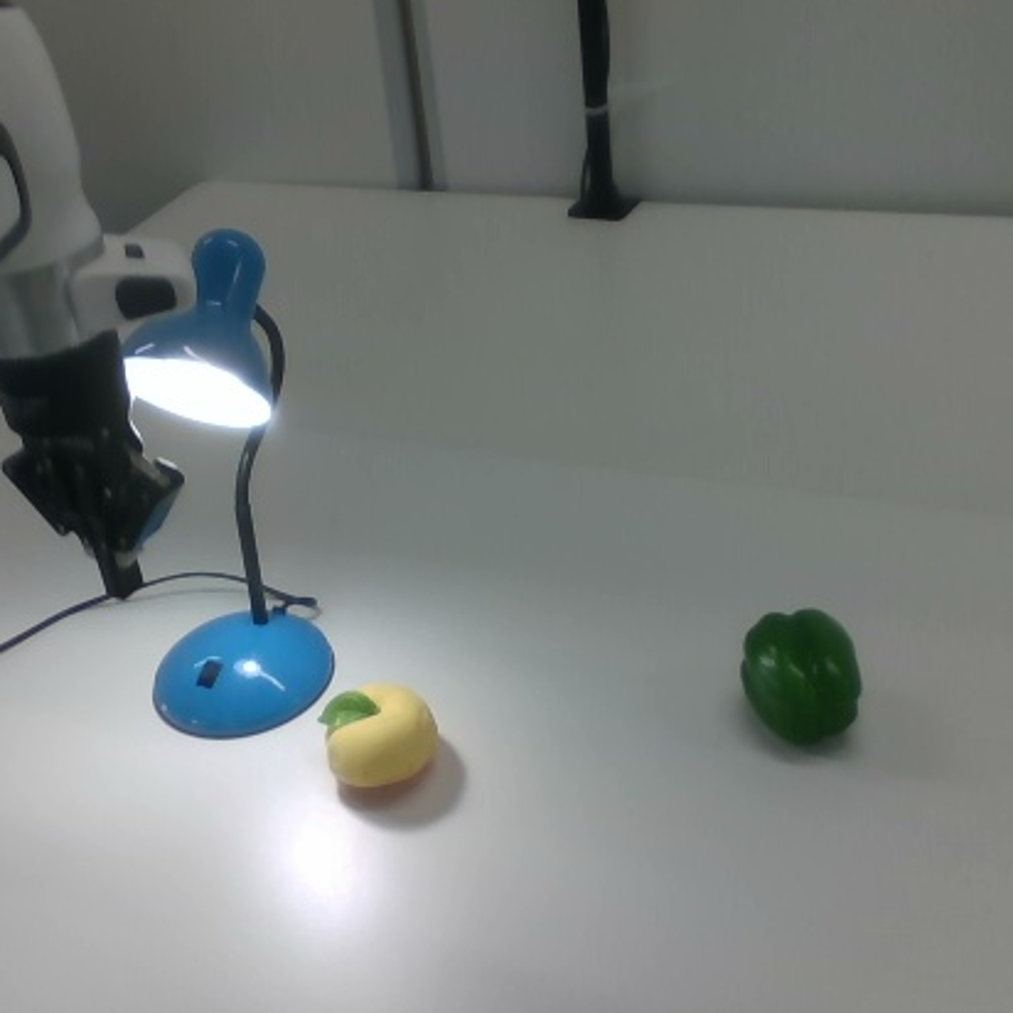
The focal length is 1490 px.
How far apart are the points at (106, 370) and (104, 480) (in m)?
0.070
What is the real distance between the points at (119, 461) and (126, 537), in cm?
5.4
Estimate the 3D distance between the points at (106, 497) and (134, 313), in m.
0.121
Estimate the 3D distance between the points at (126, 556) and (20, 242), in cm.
21.8
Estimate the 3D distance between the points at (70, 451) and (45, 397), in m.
0.056
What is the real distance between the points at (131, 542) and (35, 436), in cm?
8.9
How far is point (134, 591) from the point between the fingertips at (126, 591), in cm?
1.4
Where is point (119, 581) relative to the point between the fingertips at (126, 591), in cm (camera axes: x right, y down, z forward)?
-0.1, -0.7, -1.8
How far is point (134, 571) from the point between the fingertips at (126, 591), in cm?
2.4
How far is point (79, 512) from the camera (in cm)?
90.1
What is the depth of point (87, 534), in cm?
91.1
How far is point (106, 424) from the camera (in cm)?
85.2
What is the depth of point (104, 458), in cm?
86.5
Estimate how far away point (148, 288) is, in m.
0.820
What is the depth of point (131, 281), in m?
0.816
